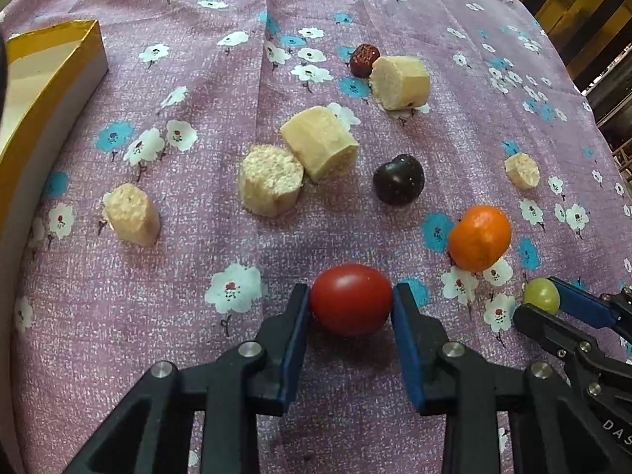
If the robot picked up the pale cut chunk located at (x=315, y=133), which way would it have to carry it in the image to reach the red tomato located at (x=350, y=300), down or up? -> Down
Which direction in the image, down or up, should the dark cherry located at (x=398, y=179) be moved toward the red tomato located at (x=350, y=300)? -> Down
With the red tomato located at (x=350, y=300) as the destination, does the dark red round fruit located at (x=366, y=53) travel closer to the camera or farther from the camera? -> Closer
